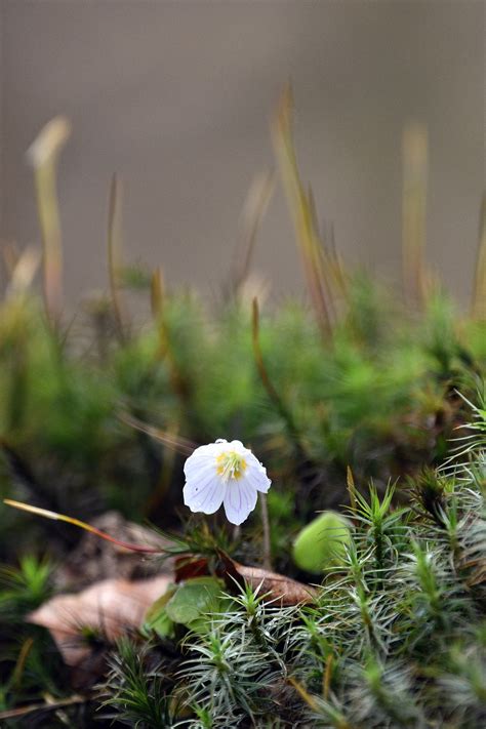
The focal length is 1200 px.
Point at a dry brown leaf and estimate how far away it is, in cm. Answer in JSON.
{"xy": [97, 613], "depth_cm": 25.6}
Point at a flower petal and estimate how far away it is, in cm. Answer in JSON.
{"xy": [204, 493], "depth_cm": 23.7}
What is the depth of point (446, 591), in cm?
20.1
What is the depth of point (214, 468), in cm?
23.9
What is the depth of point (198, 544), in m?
0.235
